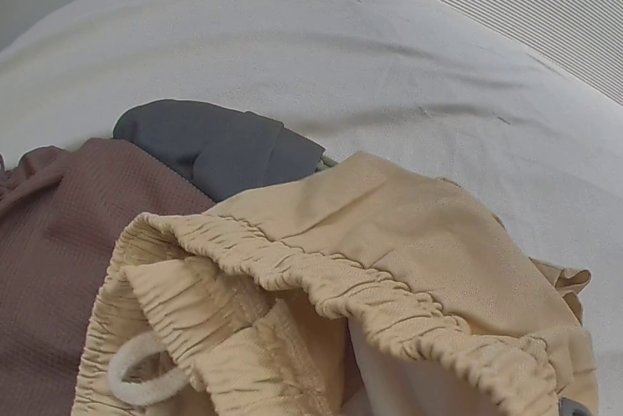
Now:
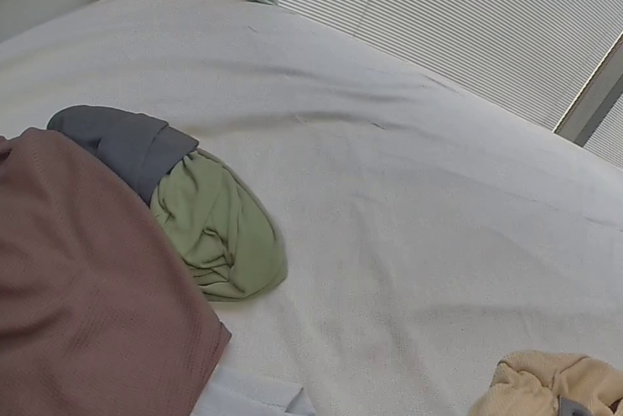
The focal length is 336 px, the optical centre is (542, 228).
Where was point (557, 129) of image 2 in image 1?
out of view
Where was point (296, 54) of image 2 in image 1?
[405, 28]
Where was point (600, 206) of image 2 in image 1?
out of view
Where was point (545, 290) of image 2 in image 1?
out of view
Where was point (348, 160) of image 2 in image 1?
[484, 166]
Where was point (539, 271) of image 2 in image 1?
out of view
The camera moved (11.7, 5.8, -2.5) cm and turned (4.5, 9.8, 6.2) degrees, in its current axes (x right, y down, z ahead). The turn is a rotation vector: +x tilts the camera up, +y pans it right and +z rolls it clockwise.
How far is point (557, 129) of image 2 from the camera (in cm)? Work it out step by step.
In image 1: out of view, so can't triangulate
Estimated depth ≈ 158.4 cm
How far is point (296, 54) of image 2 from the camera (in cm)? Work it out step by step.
In image 1: (405, 28)
Lens distortion: too large to triangulate
Estimated depth ≈ 54.0 cm
